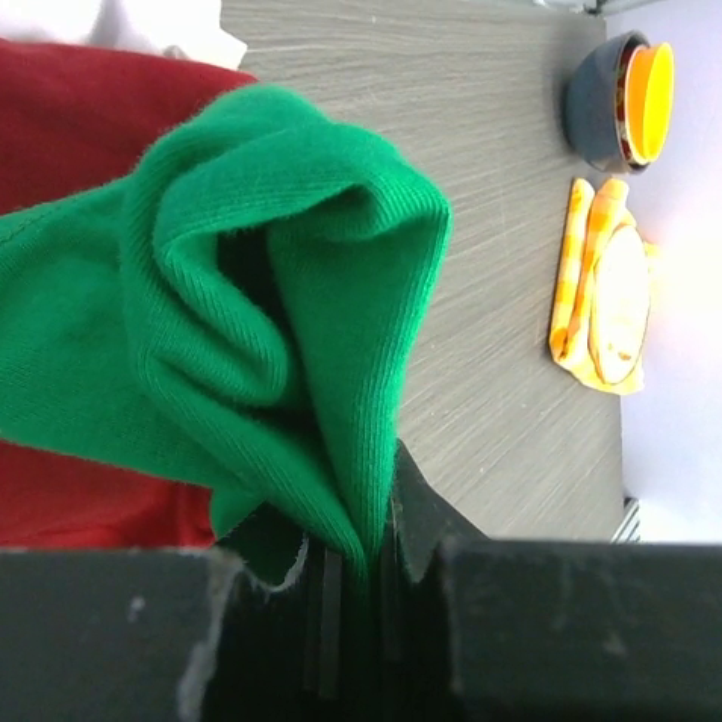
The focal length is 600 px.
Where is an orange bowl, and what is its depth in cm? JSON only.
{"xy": [650, 82], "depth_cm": 57.6}
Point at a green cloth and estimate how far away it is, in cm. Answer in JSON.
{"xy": [203, 320], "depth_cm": 9.1}
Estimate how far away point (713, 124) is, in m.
0.71
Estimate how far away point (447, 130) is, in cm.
48.3
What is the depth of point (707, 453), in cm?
86.1
